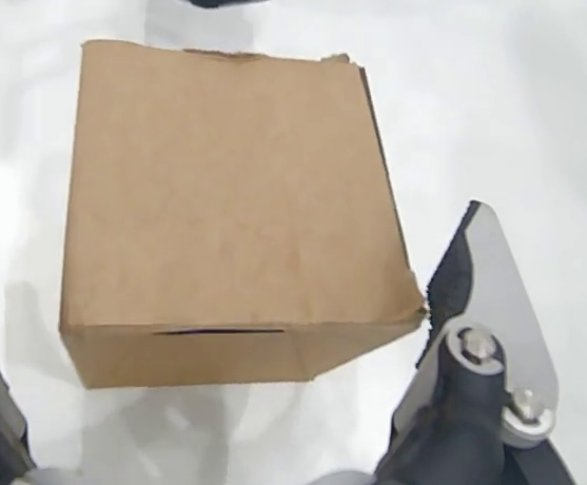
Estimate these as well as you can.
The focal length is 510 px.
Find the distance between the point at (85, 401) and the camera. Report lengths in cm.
16.7 cm

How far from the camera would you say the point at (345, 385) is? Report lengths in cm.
19.8 cm

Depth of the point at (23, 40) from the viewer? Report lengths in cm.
21.4 cm

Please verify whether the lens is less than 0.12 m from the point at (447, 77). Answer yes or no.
no

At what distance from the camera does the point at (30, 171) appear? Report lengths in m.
0.191 m

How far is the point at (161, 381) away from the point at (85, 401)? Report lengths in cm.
2.8 cm

